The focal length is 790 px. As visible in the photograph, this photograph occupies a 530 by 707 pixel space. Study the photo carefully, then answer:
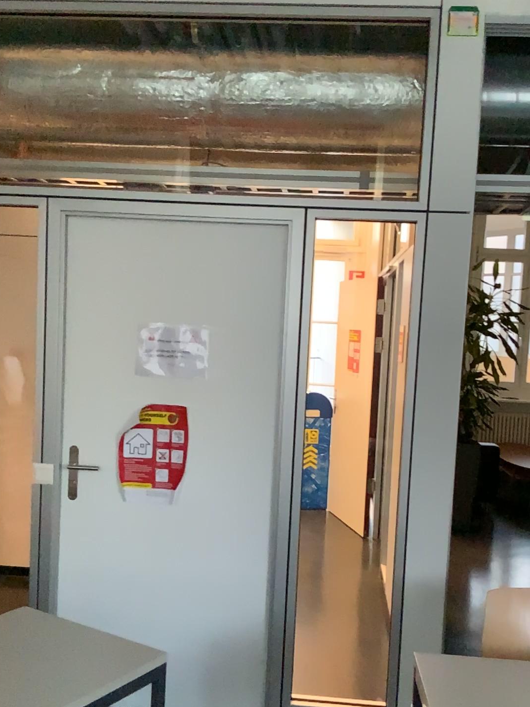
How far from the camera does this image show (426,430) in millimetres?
3072

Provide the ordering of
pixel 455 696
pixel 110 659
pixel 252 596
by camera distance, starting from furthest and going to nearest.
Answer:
pixel 252 596, pixel 110 659, pixel 455 696

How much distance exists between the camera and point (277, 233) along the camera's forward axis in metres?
3.20

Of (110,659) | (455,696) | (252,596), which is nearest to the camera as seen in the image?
(455,696)

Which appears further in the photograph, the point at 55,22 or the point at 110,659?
the point at 55,22

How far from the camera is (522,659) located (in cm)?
252

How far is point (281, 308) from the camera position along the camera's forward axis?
10.5ft

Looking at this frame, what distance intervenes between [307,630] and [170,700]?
3.81 feet

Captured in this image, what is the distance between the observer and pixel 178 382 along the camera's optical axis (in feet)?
10.7

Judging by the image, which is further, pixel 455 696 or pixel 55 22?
pixel 55 22

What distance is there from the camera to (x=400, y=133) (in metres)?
3.48

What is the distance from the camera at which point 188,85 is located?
3.46 meters

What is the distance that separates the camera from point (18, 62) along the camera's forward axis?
138 inches

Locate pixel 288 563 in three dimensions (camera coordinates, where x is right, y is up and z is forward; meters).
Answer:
(0.10, -0.86, 3.22)

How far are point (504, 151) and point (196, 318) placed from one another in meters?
1.81

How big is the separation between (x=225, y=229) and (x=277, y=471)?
1.00 metres

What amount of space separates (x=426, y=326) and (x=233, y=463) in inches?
38.1

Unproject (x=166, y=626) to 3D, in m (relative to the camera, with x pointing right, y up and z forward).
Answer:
(-0.42, -1.16, 3.32)

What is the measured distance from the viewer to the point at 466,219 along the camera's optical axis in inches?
123

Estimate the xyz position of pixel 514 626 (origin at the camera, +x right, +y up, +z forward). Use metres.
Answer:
(0.84, -0.92, 2.62)

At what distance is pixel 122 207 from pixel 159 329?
514mm

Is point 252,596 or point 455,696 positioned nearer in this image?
point 455,696

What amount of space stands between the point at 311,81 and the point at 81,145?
3.57ft
